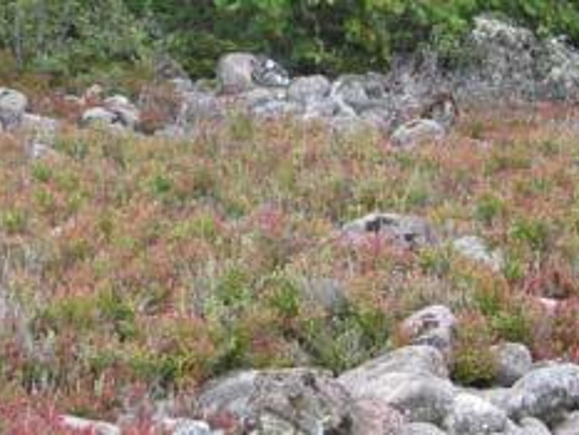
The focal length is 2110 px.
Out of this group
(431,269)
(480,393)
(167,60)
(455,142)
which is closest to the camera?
(480,393)

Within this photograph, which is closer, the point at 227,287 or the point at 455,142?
the point at 227,287

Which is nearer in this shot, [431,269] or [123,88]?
[431,269]

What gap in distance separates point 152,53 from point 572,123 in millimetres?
2986

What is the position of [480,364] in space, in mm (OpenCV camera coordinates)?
(678, 523, 7626)

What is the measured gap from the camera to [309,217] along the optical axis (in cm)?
987

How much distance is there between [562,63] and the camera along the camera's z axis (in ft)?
46.2

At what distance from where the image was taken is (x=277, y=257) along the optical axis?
29.5 feet

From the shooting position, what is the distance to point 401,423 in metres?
6.77

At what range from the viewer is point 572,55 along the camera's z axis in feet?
47.2

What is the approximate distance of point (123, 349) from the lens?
24.3 feet

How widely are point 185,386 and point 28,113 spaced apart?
5619 millimetres

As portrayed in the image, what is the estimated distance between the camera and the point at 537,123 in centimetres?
1256

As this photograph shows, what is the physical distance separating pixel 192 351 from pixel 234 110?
197 inches

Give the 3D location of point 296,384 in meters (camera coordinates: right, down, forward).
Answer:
(0.02, 0.52, 6.64)

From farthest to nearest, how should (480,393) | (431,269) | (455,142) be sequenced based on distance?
(455,142) → (431,269) → (480,393)

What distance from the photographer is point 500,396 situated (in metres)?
7.25

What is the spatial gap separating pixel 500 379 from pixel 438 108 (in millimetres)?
5486

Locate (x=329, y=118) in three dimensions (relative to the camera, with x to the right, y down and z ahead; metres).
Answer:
(0.23, -0.59, 12.68)

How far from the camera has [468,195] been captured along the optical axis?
10376 mm

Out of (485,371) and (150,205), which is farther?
(150,205)

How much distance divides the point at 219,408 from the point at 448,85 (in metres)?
7.12

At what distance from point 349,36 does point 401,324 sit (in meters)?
6.59
